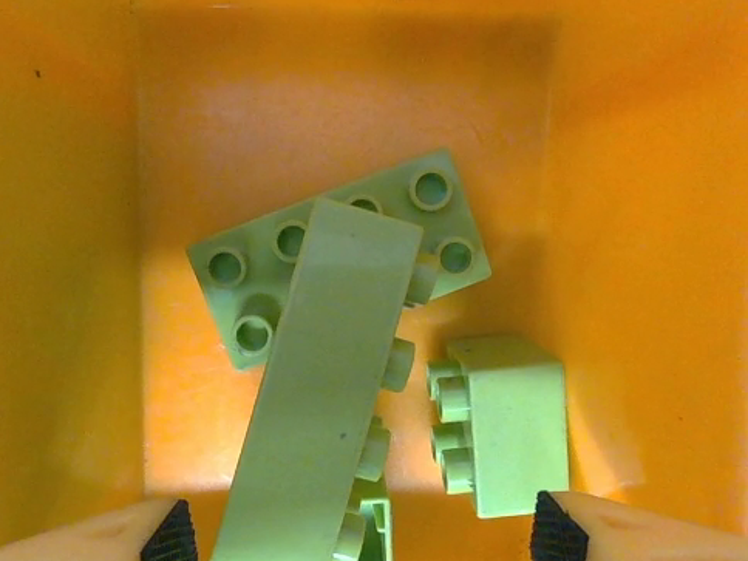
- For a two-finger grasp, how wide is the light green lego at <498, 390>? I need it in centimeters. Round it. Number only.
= 3
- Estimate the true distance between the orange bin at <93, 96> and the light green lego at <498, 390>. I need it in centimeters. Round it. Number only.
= 10
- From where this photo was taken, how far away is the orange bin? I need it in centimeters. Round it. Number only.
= 12
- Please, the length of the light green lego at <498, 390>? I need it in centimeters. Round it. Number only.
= 4
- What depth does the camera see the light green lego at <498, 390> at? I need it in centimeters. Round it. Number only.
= 12
